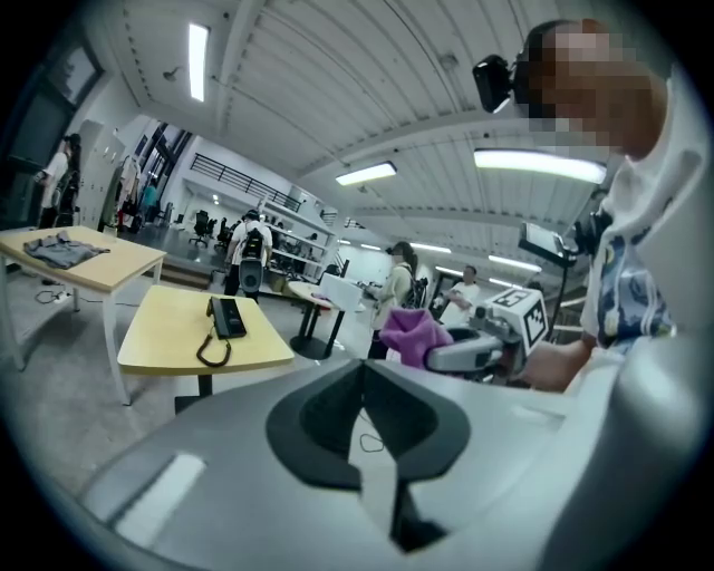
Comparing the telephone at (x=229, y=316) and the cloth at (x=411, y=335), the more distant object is the telephone.
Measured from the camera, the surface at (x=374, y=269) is 5.6 m away.
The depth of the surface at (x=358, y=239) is 5.5 m.
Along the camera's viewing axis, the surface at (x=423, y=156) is 1.9 m out.
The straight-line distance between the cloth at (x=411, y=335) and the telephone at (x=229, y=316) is 0.7 m.
